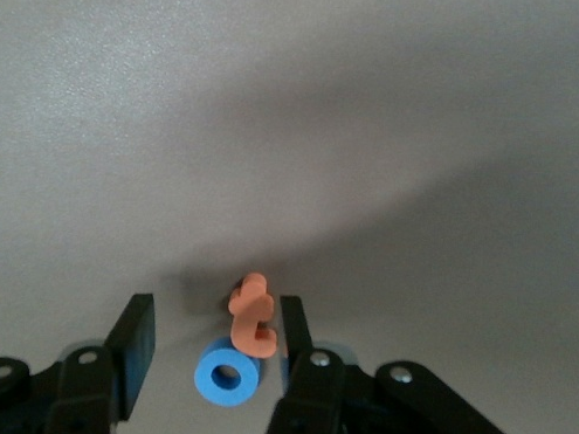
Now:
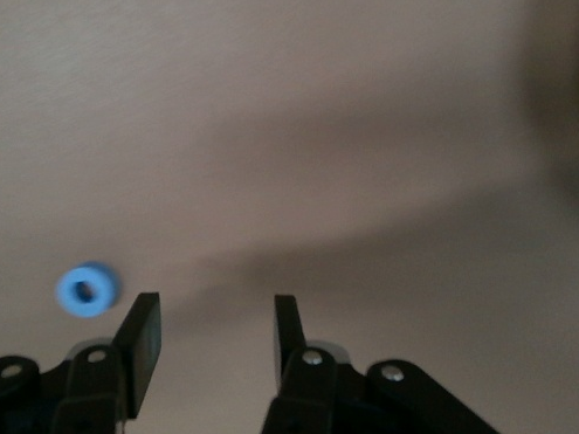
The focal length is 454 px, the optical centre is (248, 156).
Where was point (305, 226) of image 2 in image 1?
[487, 265]
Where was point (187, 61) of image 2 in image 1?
[325, 86]
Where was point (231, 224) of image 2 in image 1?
[394, 274]
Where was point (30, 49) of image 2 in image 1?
[130, 96]
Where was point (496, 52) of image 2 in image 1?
out of view
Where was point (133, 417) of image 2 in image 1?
on the gripper
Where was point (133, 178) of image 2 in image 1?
[270, 234]
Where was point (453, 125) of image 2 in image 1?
out of view
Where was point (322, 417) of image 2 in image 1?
on the gripper
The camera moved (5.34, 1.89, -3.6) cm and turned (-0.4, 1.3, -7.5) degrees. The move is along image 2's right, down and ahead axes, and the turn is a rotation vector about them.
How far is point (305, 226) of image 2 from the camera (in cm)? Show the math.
In image 1: (487, 265)
Lens distortion: small
With the camera's turn undone = (487, 265) rotated by (0.4, -1.3, 7.5) degrees = (458, 290)
Parallax in x = 458 - 305 = 153 px
Pixels from centre = 458 - 248 = 210 px
Depth = (focal length * move right - pixels from centre * move ahead) / parallax = (454 * 5.34 - 210 * (-3.6)) / 153 = (2424.36 - (-756)) / 153 = 3180.36 / 153 = 20.8 cm
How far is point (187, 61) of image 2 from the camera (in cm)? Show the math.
In image 1: (325, 86)
Lens distortion: small
With the camera's turn undone = (325, 86) rotated by (0.4, -1.3, 7.5) degrees = (323, 93)
Parallax in x = 323 - 187 = 136 px
Pixels from centre = 323 - 248 = 75 px
Depth = (focal length * move right - pixels from centre * move ahead) / parallax = (454 * 5.34 - 75 * (-3.6)) / 136 = (2424.36 - (-270)) / 136 = 2694.36 / 136 = 19.8 cm
